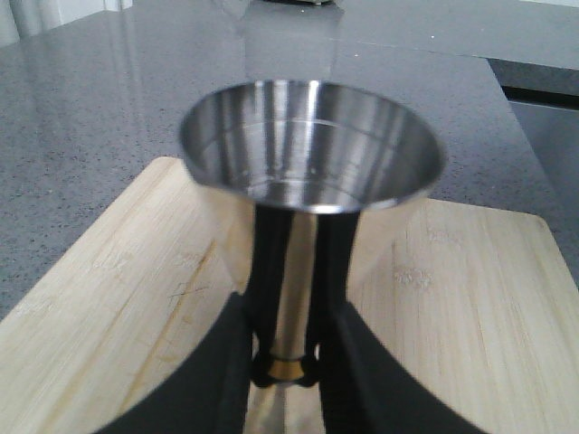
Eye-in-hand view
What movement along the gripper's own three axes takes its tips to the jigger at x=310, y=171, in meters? right by 0.005 m, up by 0.041 m, forward by 0.003 m
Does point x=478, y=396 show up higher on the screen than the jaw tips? no
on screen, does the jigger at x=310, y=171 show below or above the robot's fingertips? above
